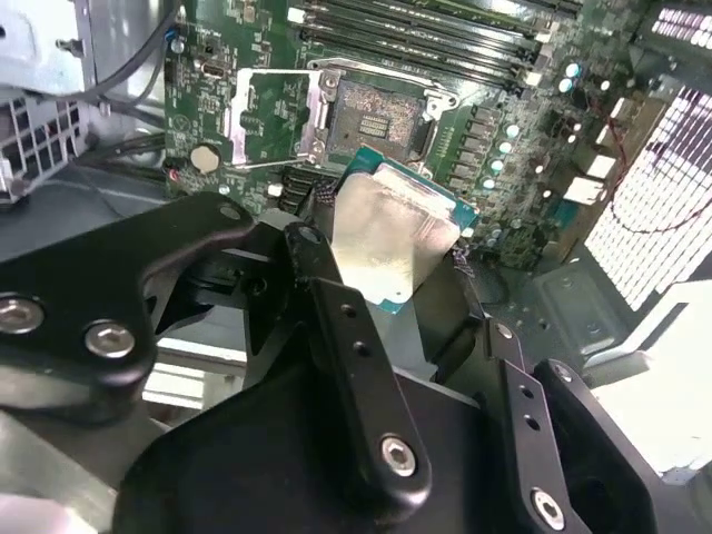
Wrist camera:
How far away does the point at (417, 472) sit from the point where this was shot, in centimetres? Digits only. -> 6
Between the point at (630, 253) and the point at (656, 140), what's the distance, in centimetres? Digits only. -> 7
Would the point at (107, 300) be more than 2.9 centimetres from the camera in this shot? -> Yep
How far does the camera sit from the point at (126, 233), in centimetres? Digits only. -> 8
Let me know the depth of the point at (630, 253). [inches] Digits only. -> 11
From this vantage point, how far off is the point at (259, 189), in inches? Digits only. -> 13
